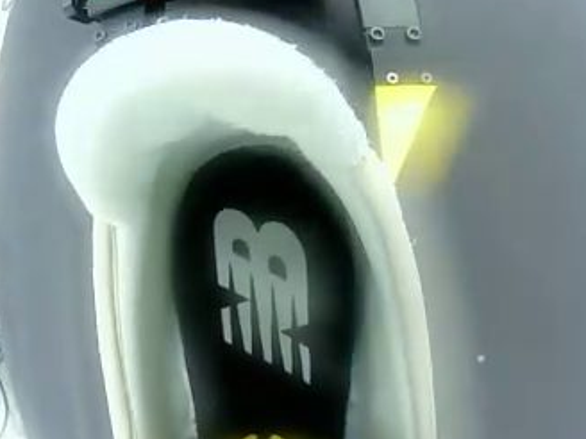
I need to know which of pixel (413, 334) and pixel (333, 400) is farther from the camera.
Pixel (333, 400)
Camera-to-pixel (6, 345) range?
~0.170 m
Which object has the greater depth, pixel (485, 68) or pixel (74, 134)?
Pixel (485, 68)
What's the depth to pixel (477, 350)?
~0.150 m
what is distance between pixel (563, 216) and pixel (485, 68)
~0.078 m
